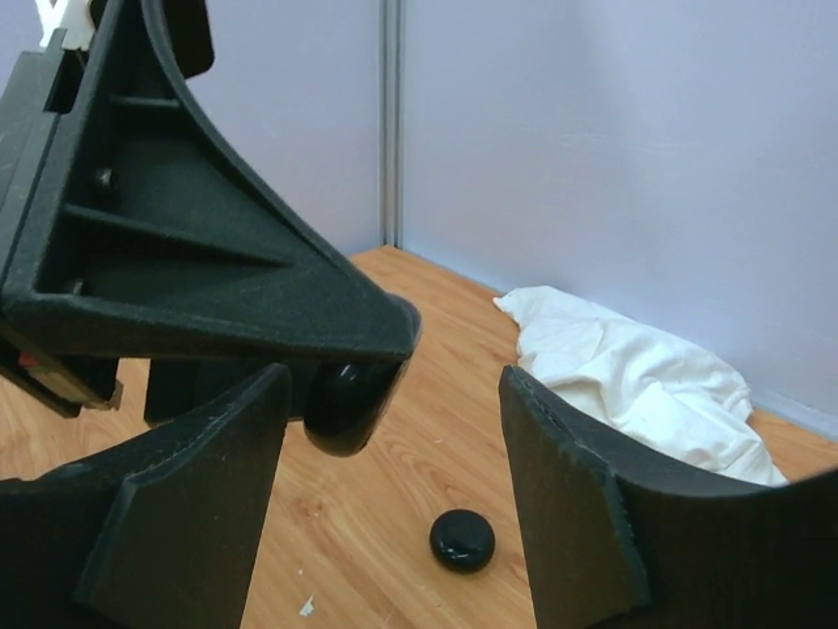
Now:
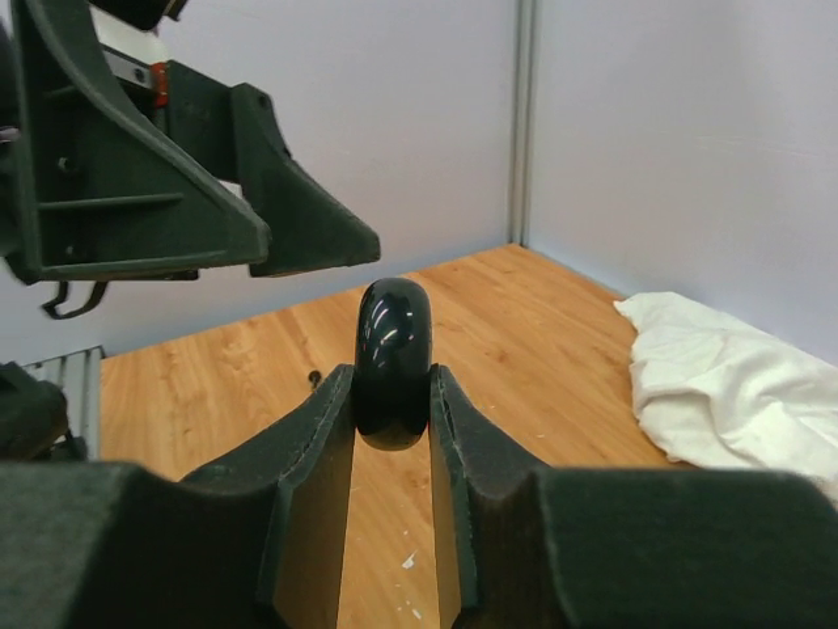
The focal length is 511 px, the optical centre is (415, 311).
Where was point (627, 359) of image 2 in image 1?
[514, 354]
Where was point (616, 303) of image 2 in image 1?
[495, 299]
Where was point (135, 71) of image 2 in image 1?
moved
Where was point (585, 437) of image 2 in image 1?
[483, 436]
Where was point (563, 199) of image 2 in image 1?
[437, 199]
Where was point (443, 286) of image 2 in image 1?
hidden
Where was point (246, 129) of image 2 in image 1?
moved
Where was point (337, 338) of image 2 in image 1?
hidden
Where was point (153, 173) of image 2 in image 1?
moved
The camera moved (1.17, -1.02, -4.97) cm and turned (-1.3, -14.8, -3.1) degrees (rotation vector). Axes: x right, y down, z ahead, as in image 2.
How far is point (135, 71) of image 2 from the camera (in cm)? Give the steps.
Match in image 1: it moved, so can't triangulate
Estimated depth ≈ 21.7 cm
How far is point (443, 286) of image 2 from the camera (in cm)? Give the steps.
Match in image 1: hidden, so can't triangulate
Estimated depth ≈ 83.0 cm
